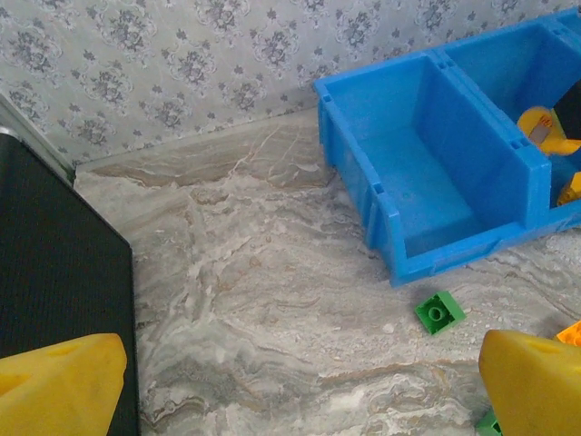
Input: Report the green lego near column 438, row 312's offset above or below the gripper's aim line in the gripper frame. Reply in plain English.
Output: It's 17.0 cm down in the gripper's frame.
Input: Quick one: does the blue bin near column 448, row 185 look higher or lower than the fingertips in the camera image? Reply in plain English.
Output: The blue bin near column 448, row 185 is higher in the camera image.
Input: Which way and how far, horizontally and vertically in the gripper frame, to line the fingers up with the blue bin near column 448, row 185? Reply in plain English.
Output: Move the gripper 18.9 cm right and 8.4 cm down.
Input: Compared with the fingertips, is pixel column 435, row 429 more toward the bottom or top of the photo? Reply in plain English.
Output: Pixel column 435, row 429 is nearer the bottom of the photo than the fingertips.
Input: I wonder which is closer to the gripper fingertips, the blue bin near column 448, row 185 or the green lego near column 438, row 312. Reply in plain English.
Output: the green lego
